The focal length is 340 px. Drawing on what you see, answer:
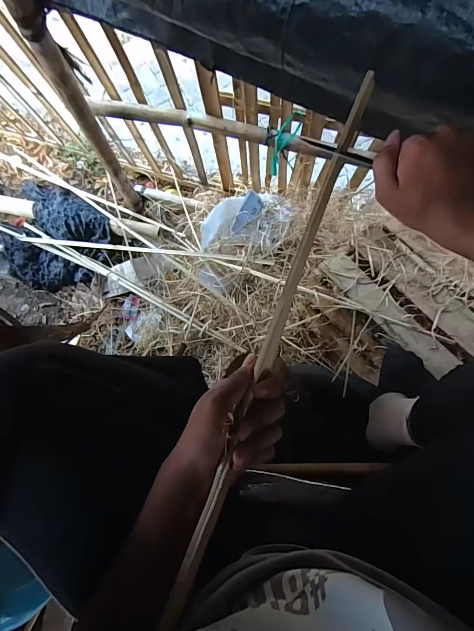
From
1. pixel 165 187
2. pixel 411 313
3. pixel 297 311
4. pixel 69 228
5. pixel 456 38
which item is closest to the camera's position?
pixel 456 38

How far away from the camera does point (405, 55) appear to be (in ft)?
1.253

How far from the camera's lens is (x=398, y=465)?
1.597 ft

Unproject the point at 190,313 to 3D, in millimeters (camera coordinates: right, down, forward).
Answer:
(-176, -4, 1244)

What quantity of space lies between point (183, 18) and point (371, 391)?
763 millimetres

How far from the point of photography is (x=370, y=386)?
78.0cm

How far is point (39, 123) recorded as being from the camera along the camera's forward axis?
4.720 ft

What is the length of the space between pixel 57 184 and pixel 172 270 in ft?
1.987

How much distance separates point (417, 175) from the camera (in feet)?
1.076

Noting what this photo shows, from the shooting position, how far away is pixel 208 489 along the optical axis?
28.7 cm

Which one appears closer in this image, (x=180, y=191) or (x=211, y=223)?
(x=211, y=223)

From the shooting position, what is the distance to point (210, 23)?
475 mm

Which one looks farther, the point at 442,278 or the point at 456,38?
the point at 442,278

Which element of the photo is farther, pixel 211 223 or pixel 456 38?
pixel 211 223

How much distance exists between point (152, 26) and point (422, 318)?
85.2 centimetres

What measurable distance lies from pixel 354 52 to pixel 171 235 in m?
1.072

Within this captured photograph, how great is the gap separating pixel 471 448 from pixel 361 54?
491 mm

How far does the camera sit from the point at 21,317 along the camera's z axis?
1.370 metres

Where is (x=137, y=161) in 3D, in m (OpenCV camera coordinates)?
(-0.424, -0.650, 1.449)

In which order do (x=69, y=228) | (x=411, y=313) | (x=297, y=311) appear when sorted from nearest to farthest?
(x=411, y=313)
(x=297, y=311)
(x=69, y=228)

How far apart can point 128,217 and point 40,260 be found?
1.325 ft

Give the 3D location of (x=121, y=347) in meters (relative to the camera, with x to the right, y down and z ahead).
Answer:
(-0.455, 0.128, 1.296)

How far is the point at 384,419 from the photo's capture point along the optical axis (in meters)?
0.679
